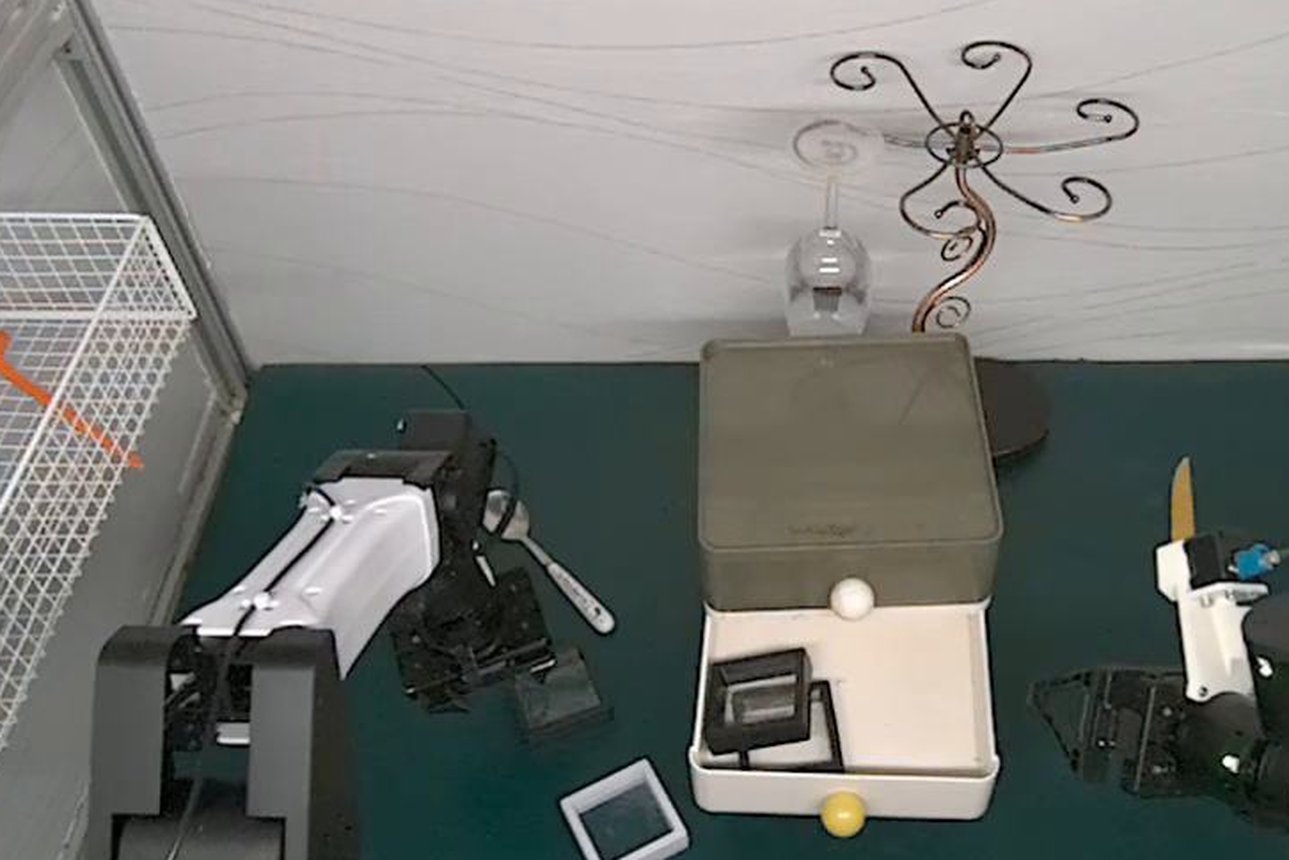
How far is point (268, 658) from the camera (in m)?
0.529
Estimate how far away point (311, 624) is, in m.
0.563
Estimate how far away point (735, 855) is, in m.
0.928
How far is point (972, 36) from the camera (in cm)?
101.1
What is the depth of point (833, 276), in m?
0.979
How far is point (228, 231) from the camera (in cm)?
114.9
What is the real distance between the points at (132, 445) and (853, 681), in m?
0.485
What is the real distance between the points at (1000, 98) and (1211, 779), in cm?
54.1
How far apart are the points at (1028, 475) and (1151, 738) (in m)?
0.497
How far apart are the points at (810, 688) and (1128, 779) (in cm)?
26.2
